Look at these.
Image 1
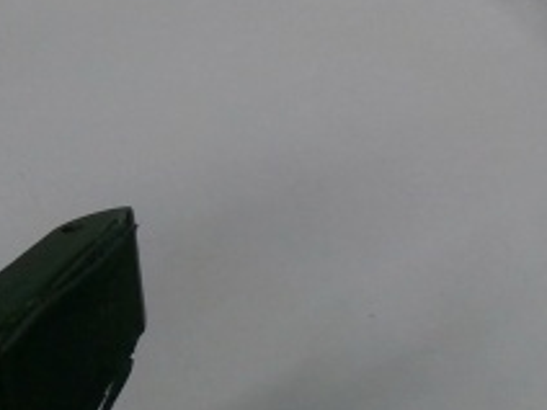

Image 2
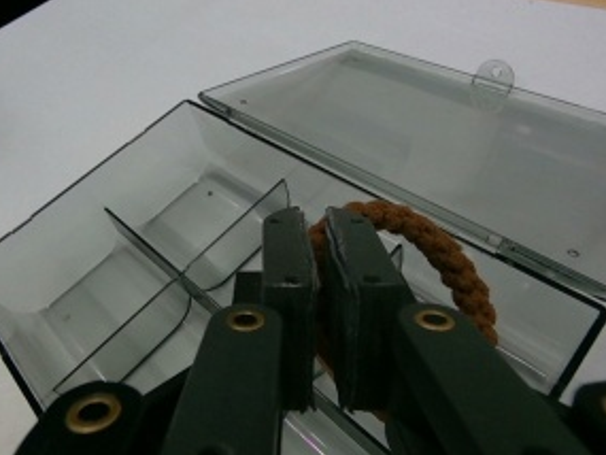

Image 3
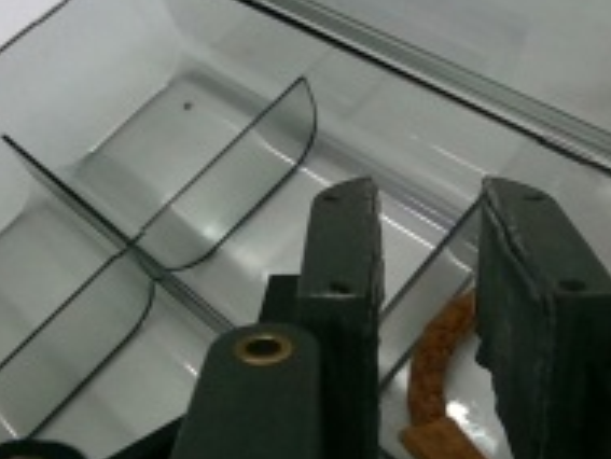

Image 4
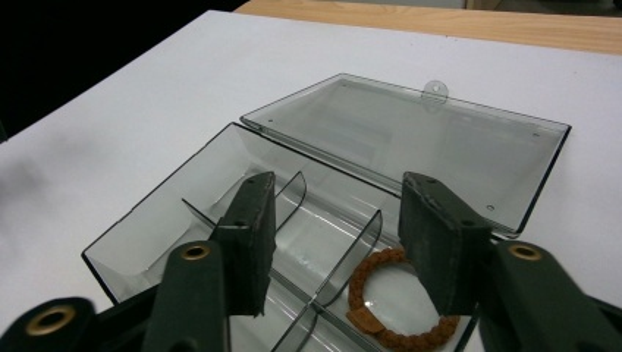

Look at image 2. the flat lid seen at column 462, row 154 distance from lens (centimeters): 22.1
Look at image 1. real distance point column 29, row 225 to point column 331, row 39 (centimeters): 13.5
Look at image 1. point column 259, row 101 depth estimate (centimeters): 20.8
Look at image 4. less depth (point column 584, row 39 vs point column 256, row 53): point column 584, row 39
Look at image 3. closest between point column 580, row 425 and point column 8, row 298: point column 580, row 425
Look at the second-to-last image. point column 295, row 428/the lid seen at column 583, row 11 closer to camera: point column 295, row 428
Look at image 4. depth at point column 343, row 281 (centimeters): 17.0
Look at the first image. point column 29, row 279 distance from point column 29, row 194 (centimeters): 11.6
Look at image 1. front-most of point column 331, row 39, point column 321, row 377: point column 321, row 377
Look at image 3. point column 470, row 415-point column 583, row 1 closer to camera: point column 470, row 415
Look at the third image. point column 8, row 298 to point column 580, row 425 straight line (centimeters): 16.1
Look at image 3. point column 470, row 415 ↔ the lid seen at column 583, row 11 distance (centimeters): 12.4
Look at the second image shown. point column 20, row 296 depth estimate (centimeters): 19.0
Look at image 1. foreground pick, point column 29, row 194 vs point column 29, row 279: point column 29, row 279
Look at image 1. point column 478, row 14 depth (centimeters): 24.4
